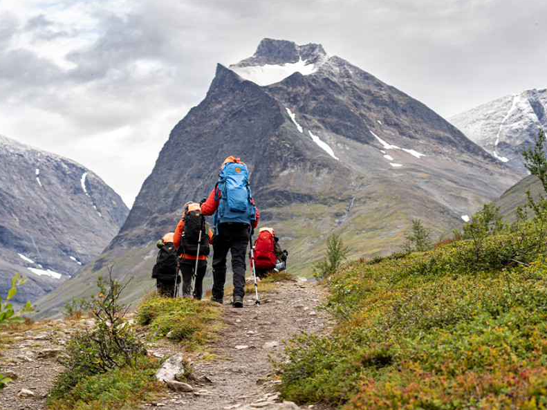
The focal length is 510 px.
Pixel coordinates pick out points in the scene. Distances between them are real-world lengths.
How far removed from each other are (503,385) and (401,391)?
2.91ft

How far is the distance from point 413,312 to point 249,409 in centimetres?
283

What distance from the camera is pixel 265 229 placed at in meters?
19.1

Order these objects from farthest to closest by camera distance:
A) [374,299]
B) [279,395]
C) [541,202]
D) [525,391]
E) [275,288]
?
[541,202] → [275,288] → [374,299] → [279,395] → [525,391]

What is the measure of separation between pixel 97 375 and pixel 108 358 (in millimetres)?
357

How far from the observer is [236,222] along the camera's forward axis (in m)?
12.7

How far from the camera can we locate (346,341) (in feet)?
22.5

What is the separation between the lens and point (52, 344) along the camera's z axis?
11.5 meters

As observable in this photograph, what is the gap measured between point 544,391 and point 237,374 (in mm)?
5147

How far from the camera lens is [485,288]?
25.0ft

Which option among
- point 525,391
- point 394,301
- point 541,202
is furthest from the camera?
point 541,202

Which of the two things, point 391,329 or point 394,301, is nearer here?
point 391,329

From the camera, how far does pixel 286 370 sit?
22.3ft

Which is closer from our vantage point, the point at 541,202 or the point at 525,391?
the point at 525,391

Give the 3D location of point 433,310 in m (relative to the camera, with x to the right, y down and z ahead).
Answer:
(2.17, 1.43, 6.97)

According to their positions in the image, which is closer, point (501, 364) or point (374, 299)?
point (501, 364)

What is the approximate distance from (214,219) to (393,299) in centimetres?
568

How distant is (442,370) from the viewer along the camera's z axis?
17.0 feet

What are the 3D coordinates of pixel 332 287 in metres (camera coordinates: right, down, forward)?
(1.72, 2.41, 15.04)

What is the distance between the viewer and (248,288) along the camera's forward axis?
1773cm

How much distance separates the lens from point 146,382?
7.16 meters

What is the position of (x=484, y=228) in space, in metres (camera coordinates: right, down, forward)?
(6.05, 0.68, 14.65)

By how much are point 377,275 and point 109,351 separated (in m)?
7.01
